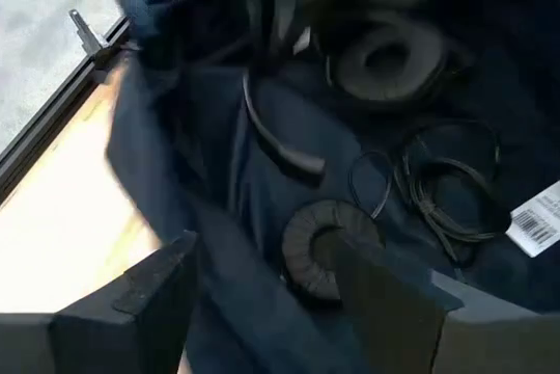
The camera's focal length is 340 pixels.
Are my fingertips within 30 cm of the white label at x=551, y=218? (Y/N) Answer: Y
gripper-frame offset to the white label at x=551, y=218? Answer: 21.0 cm right / 4.4 cm down / 11.8 cm forward
